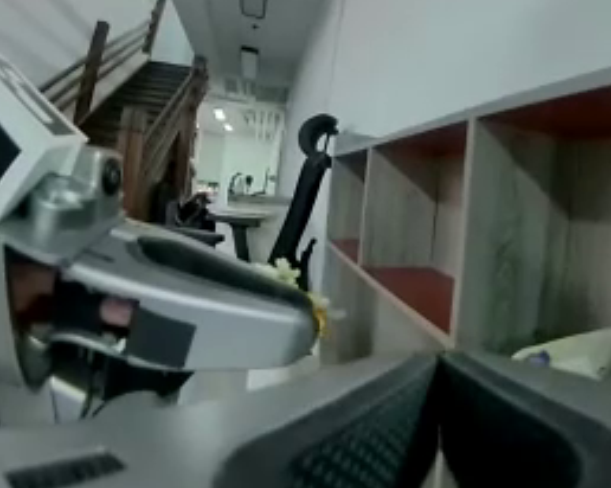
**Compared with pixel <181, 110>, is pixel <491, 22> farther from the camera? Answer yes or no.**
no

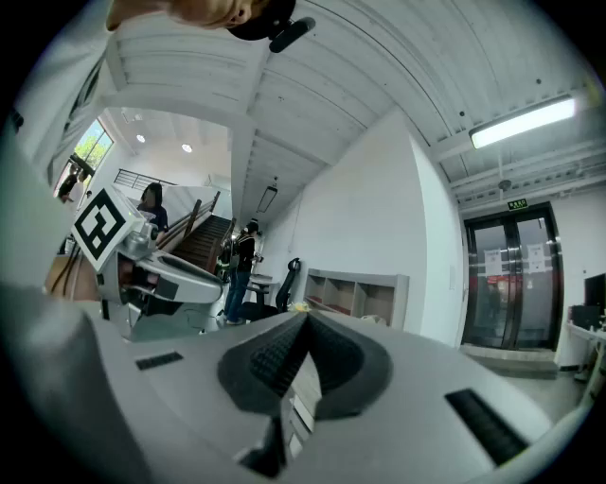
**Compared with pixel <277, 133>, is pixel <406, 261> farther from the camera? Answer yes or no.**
no

